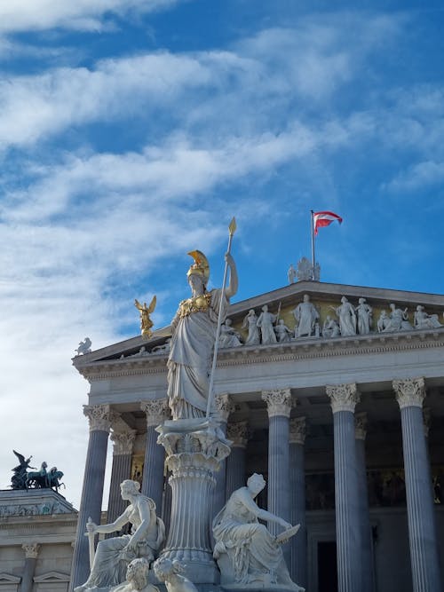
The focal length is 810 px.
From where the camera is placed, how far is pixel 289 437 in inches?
1453

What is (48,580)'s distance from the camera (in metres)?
45.8

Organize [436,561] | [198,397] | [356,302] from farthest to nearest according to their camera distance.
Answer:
[356,302] → [436,561] → [198,397]

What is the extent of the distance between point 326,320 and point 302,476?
7.31 meters

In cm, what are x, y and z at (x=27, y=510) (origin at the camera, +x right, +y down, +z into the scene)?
(-1255, 1390, 5250)

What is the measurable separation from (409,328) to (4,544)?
2747 centimetres

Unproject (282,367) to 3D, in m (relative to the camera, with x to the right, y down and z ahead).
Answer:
(2.79, 3.25, 37.16)

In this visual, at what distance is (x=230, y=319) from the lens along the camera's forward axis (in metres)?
39.3

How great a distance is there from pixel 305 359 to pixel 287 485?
5.91 m

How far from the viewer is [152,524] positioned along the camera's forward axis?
499 inches

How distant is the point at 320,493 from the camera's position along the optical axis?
140ft

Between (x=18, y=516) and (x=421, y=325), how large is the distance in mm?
26678

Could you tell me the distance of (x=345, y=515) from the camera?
106ft

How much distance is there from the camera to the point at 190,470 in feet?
42.4

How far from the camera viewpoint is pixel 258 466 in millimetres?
43812

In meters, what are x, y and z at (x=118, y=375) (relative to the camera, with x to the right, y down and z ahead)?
(-5.09, 3.93, 39.91)

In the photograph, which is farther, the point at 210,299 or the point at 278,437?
the point at 278,437

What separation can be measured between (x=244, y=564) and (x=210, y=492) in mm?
1539

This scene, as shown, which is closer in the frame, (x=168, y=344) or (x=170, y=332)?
(x=170, y=332)

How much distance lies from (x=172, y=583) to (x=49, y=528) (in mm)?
39241

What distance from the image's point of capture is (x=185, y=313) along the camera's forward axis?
565 inches

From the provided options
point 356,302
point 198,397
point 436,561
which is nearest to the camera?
point 198,397

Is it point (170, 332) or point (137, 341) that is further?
point (137, 341)
